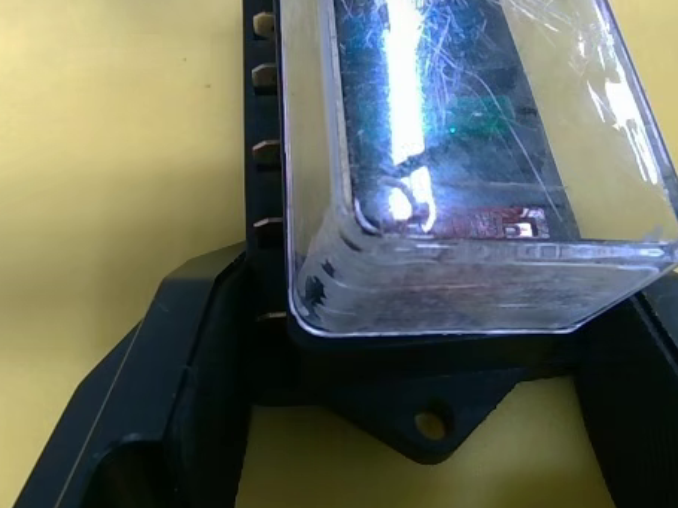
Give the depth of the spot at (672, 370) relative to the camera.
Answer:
6.3 cm
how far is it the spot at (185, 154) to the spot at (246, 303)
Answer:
4.9 cm
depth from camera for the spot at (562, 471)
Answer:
8.8 cm
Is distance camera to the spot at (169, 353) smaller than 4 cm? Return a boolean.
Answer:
False
